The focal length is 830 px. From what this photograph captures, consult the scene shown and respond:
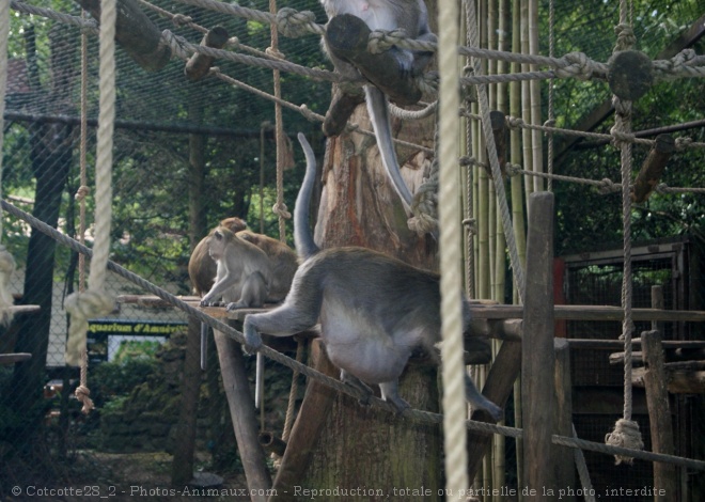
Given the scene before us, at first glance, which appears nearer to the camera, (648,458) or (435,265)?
(648,458)

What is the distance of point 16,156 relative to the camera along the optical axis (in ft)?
22.2

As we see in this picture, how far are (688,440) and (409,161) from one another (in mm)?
2905

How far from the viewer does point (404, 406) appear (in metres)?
3.53

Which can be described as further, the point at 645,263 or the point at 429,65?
the point at 645,263

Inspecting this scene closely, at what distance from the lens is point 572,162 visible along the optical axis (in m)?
7.07

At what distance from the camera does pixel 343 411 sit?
472 centimetres

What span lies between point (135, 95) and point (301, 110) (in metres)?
2.59

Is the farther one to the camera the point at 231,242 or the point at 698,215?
the point at 698,215

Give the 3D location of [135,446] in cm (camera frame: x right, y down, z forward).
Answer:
(-196, 177, 752)

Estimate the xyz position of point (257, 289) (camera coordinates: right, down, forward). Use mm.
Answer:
(-602, 248, 5305)

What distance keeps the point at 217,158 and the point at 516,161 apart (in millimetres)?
2932

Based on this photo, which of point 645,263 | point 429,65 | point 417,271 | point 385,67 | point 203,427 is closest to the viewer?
point 385,67

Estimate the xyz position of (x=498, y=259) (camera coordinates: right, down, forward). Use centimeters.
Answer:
(84, 5, 482)

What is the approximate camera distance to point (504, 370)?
3.88 metres

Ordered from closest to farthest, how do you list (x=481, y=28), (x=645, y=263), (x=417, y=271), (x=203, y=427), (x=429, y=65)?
(x=417, y=271), (x=429, y=65), (x=481, y=28), (x=645, y=263), (x=203, y=427)

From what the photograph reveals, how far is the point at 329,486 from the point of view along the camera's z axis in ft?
15.4

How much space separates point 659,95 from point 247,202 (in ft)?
12.2

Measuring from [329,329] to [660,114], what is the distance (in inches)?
177

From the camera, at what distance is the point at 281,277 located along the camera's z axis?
568 centimetres

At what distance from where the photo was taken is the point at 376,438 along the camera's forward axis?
4.64 metres

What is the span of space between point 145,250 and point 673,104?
15.6 feet

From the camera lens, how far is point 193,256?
20.4 feet
